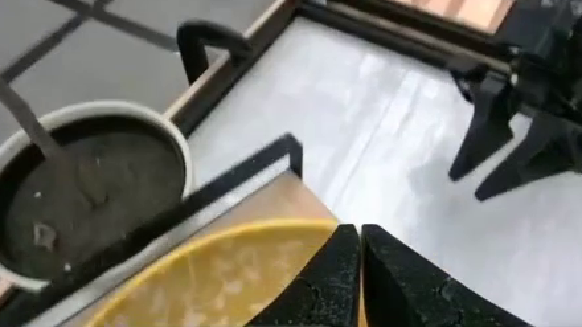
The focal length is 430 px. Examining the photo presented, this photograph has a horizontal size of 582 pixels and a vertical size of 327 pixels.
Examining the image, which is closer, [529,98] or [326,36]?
[529,98]

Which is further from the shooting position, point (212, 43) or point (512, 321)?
point (212, 43)

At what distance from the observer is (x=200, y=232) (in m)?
0.232

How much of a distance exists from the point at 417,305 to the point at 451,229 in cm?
36.4

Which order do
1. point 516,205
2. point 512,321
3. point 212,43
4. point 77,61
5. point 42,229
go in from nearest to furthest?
point 512,321, point 42,229, point 516,205, point 212,43, point 77,61

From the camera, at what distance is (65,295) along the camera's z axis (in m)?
0.191

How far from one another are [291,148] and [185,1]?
1876 mm

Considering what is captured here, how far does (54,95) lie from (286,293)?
1.776m

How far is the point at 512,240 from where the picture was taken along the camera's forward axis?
389mm

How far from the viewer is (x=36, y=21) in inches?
73.21

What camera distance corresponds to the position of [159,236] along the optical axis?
0.208 meters

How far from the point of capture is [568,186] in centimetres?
41.7

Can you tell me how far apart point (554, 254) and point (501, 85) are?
17.0 centimetres

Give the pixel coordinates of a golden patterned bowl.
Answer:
(204, 291)

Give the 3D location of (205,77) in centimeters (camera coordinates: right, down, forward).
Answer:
(-9.5, -9.7, 49.3)

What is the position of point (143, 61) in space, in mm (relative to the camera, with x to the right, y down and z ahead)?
(-566, -393, 1697)

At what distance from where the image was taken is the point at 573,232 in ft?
1.280

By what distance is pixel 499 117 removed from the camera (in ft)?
1.145
